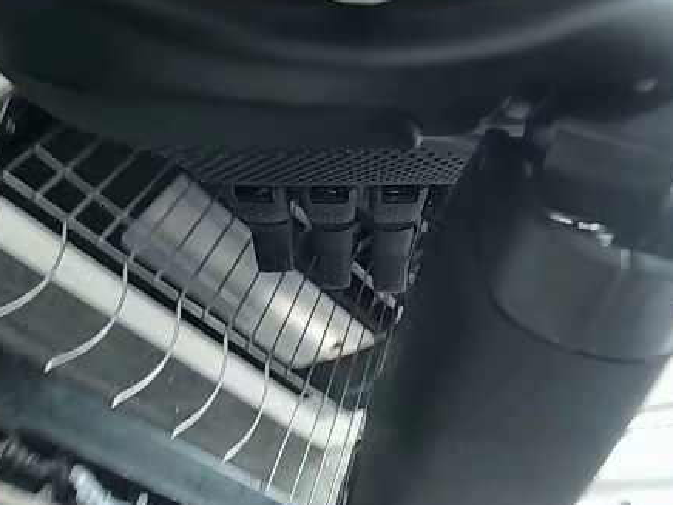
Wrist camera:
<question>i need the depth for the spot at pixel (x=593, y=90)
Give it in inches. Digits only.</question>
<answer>2.0</answer>
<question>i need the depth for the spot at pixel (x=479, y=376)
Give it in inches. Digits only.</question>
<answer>2.4</answer>
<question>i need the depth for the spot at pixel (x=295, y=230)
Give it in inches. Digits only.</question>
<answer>6.5</answer>
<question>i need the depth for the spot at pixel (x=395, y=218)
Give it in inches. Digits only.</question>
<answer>5.6</answer>
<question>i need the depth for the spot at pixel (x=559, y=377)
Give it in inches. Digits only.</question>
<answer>2.3</answer>
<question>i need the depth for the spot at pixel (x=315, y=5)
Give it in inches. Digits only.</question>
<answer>1.9</answer>
